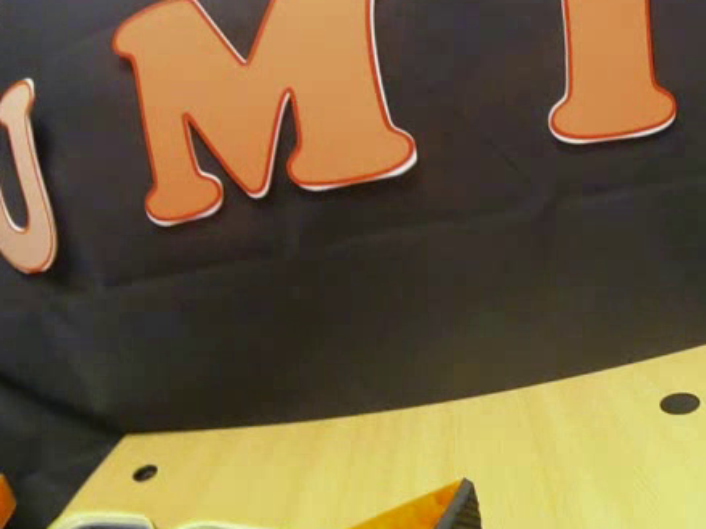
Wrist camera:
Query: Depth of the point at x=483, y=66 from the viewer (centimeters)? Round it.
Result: 56
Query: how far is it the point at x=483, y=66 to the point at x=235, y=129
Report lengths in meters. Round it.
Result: 0.31
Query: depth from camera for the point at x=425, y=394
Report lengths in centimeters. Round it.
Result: 76
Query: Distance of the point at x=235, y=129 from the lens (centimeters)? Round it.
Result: 62
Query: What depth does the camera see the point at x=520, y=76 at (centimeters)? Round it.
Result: 56
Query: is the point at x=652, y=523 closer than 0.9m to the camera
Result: yes
